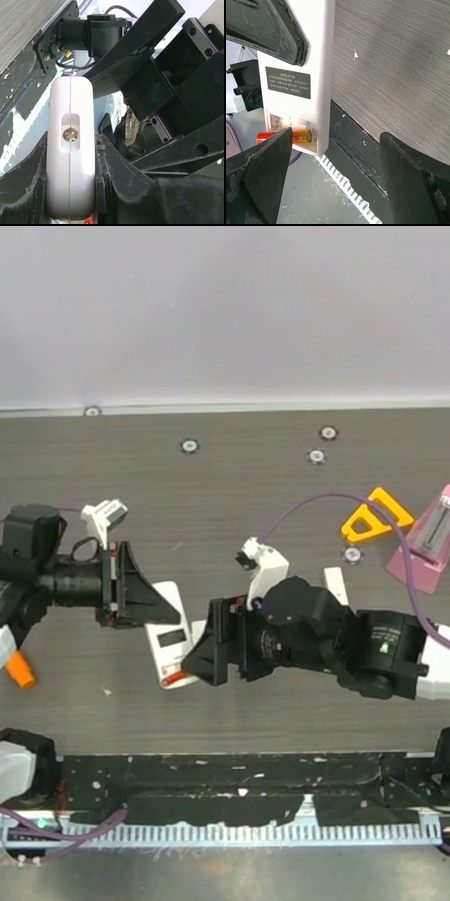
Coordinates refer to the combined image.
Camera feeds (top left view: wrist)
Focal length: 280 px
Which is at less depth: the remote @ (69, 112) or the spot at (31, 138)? The closer one is the remote @ (69, 112).
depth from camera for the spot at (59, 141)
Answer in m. It's about 0.094m away.
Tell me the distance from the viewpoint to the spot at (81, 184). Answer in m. It's 0.089m away.
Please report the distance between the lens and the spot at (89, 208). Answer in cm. The camera is 9.0cm from the spot at (89, 208).
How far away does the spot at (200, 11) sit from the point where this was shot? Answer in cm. 76.9cm or so.
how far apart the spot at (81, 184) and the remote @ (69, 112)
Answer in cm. 2.5cm or so.
